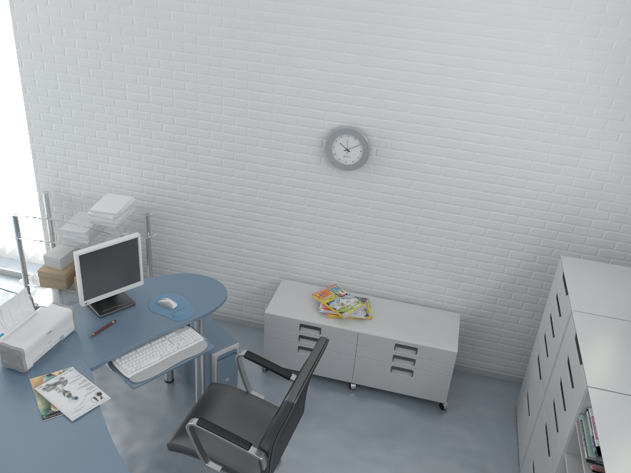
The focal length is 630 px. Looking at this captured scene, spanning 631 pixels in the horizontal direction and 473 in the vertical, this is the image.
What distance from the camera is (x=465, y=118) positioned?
3669 mm

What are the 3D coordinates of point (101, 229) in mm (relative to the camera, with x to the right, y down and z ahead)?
(-1397, -49, 4121)

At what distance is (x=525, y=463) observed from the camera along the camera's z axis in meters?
3.59

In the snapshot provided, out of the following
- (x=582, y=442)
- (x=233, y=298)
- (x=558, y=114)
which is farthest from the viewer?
(x=233, y=298)

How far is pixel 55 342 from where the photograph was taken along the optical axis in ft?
10.6

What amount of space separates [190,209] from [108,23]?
130 centimetres

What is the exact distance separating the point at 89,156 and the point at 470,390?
3077 mm

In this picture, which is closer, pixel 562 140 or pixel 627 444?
pixel 627 444

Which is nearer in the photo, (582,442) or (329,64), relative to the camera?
(582,442)

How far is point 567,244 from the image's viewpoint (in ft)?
12.7

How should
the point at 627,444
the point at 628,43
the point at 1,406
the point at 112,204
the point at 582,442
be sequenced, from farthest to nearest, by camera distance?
the point at 112,204, the point at 628,43, the point at 1,406, the point at 582,442, the point at 627,444

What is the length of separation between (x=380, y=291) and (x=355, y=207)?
2.12ft

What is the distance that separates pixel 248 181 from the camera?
4.19 metres

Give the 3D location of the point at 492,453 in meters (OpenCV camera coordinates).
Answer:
(1.06, 1.30, 3.80)

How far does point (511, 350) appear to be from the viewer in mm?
4310

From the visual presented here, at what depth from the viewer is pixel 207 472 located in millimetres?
3524

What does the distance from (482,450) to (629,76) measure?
228 cm

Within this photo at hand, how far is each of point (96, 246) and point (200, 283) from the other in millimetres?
725

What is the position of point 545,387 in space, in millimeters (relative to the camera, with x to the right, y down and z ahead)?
(1241, 815, 3433)

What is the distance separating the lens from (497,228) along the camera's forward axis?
393 cm

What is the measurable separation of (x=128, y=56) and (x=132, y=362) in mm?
1960

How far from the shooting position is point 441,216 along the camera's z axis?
13.1ft

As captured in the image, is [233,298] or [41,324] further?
[233,298]
